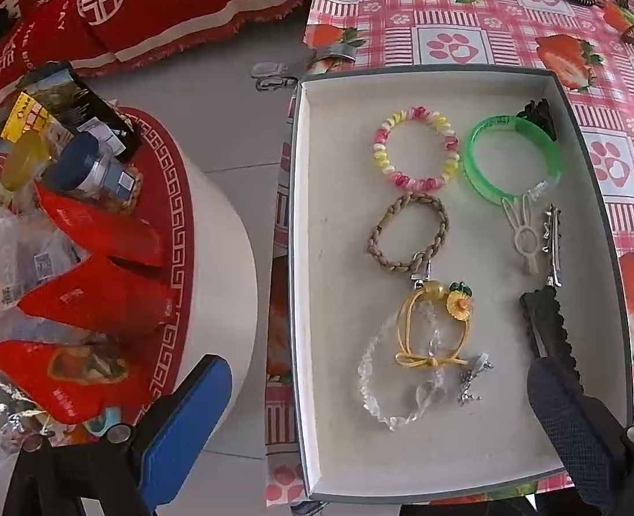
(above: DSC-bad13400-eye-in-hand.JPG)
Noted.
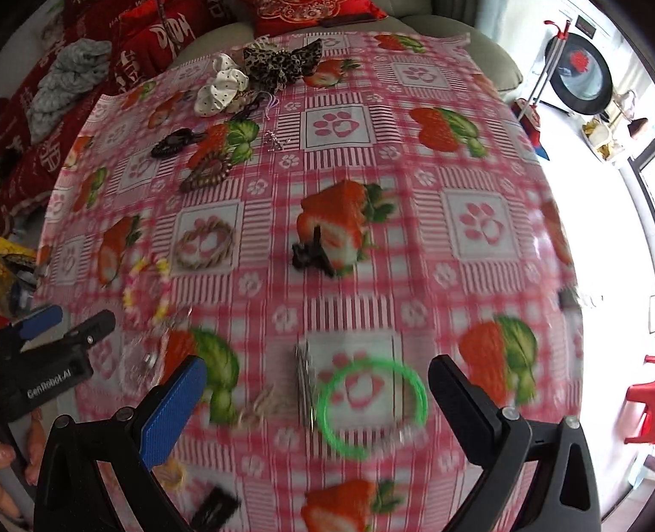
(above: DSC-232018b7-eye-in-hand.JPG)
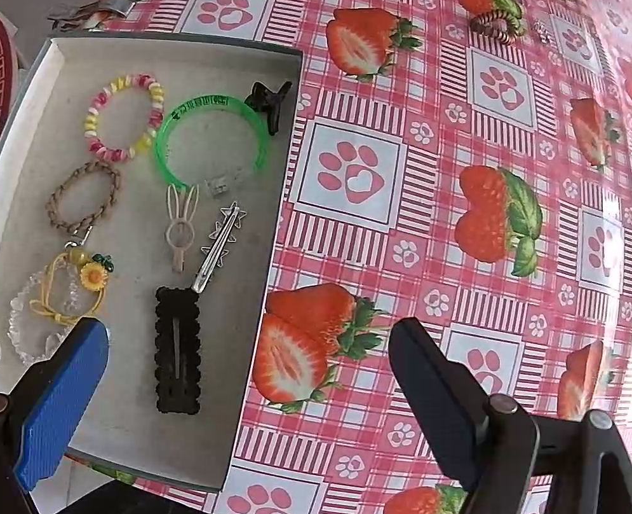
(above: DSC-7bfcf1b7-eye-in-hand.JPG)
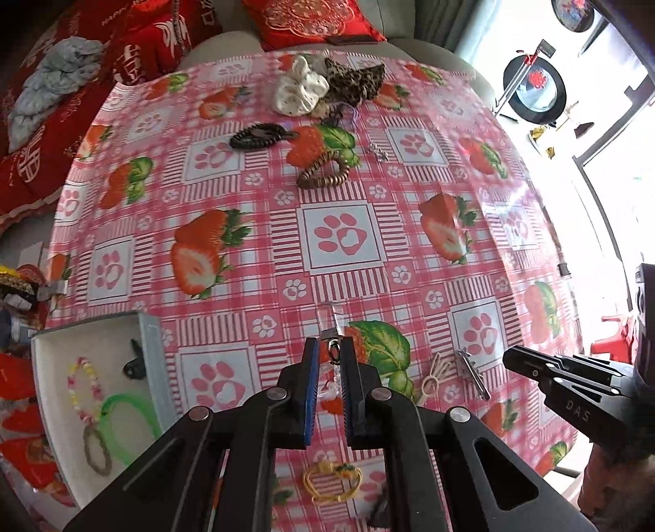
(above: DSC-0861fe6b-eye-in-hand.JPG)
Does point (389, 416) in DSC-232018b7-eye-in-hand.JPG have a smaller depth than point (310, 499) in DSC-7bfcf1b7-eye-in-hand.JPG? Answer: yes
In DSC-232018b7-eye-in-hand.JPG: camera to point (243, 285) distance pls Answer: approximately 20.4 centimeters
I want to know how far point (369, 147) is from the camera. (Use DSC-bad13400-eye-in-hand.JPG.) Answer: approximately 25.5 centimeters
